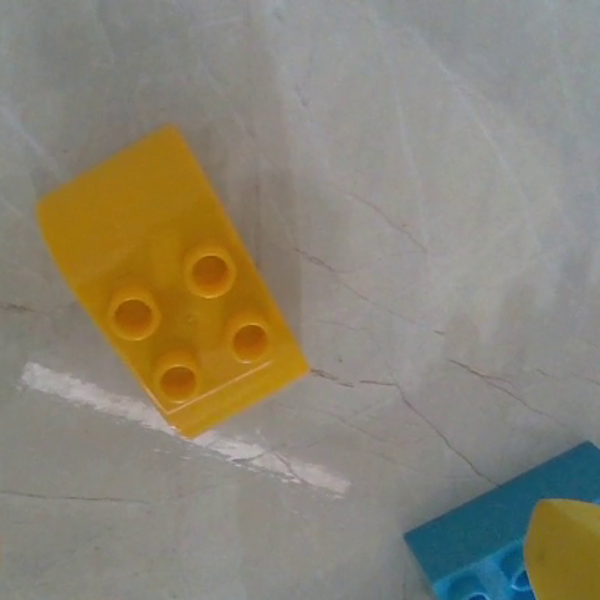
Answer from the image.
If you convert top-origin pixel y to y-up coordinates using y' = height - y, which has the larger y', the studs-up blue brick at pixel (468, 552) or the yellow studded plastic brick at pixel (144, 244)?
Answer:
the yellow studded plastic brick
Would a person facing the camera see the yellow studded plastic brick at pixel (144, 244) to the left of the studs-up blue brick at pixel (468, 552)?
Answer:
no
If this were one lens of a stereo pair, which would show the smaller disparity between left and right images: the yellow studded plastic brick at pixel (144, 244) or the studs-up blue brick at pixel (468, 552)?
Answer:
the studs-up blue brick
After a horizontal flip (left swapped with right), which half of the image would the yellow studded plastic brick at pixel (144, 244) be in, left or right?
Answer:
right
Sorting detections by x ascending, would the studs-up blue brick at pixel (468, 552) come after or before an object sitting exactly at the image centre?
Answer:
after
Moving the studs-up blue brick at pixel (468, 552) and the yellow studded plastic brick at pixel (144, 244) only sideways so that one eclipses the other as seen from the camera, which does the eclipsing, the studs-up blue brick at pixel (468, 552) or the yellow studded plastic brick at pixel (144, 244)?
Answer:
the yellow studded plastic brick
